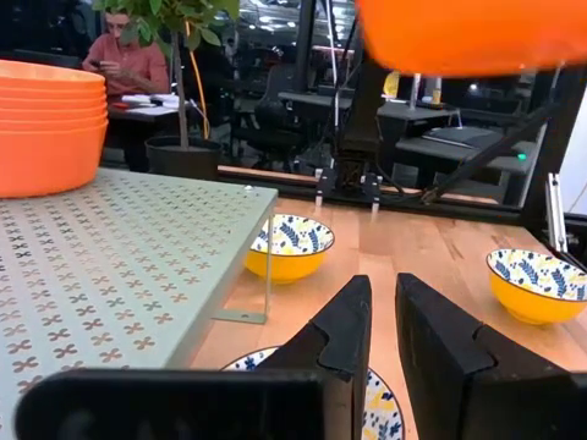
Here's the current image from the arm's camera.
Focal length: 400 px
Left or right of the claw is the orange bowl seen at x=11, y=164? Left, that's it.
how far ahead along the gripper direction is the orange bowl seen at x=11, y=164 It's 15.5 cm.
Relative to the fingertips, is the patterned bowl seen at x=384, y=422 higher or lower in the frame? The patterned bowl seen at x=384, y=422 is lower in the frame.
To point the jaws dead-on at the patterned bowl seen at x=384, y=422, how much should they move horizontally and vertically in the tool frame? It's 1.2 cm to the right and 14.6 cm down in the gripper's frame.
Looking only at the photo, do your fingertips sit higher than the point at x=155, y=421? Yes.
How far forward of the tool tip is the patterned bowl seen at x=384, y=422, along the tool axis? About 9.4 cm.
